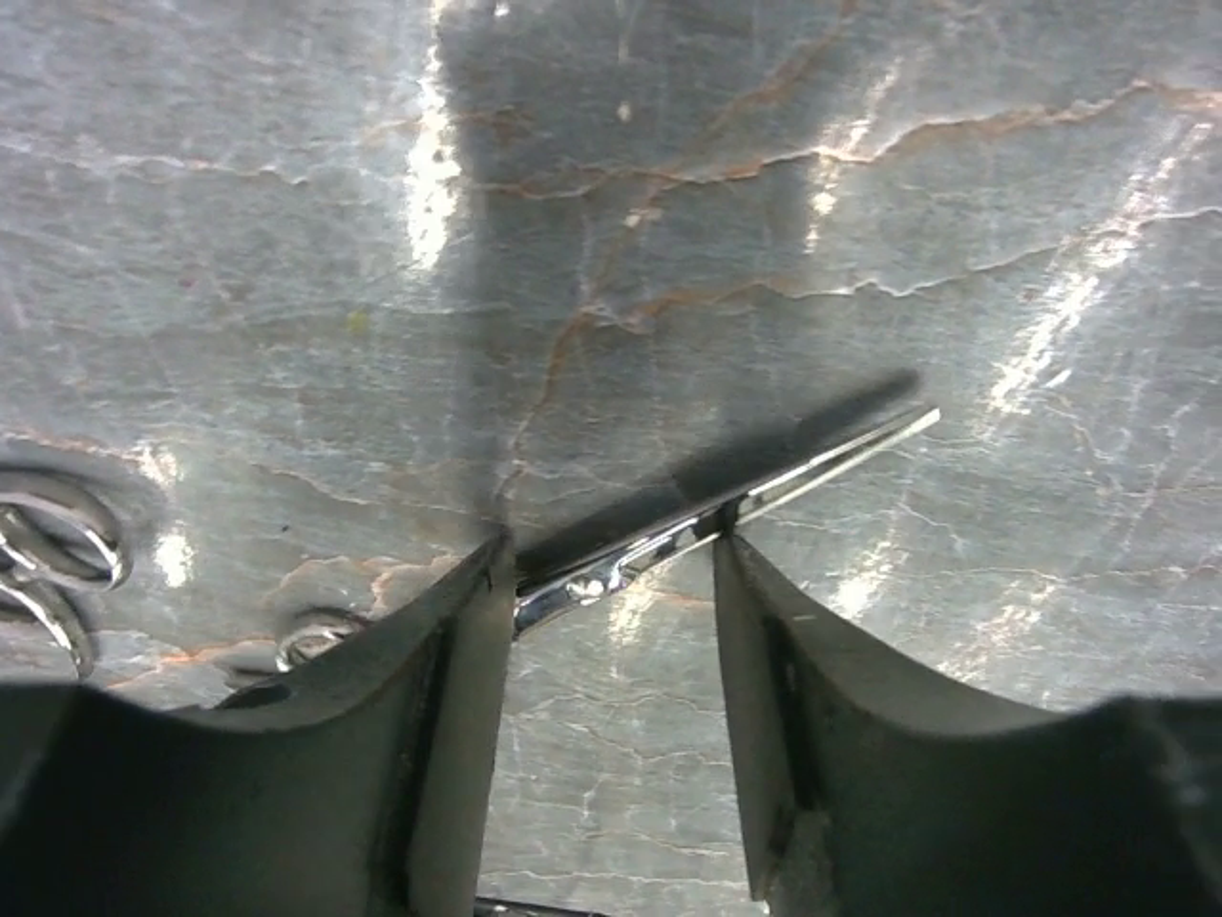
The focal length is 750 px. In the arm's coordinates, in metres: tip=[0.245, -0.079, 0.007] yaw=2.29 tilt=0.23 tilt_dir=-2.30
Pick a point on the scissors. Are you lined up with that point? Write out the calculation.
Scissors: at (44, 568)
Where the gripper would land: (613, 555)
Offset right in the image: about -0.118 m
Offset up in the image: about -0.004 m
Image right, in the arm's axes = (cos(yaw), sin(yaw)) = (cos(2.29), sin(2.29)) = (-0.659, 0.752)
Image up, in the arm's axes = (-sin(yaw), cos(yaw)) = (-0.752, -0.659)
Move = offset right * image right + offset up * image up = -0.118 * (-0.659, 0.752) + (-0.004) * (-0.752, -0.659) = (0.081, -0.086) m
Goal = tip + move = (0.245, -0.079) + (0.081, -0.086) = (0.326, -0.165) m
Distance to move = sqrt(0.081^2 + (-0.086)^2) = 0.118 m
Lined up (within 0.02 m)? 0.118 >= 0.02, so no
